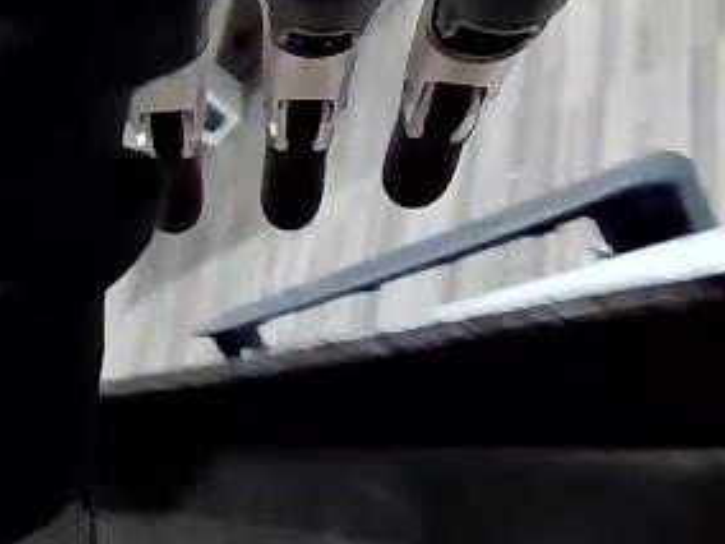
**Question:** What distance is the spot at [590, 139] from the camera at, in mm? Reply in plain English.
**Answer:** The spot at [590, 139] sits 981 millimetres from the camera.

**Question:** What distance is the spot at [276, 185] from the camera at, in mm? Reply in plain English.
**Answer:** The spot at [276, 185] sits 175 millimetres from the camera.

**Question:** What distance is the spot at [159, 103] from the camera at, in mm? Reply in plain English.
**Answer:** The spot at [159, 103] sits 143 millimetres from the camera.

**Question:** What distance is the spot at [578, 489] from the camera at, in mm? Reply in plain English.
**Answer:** The spot at [578, 489] sits 175 millimetres from the camera.

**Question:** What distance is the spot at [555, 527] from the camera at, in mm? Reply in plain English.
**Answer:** The spot at [555, 527] sits 175 millimetres from the camera.

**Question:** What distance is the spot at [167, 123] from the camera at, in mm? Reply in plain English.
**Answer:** The spot at [167, 123] sits 178 millimetres from the camera.

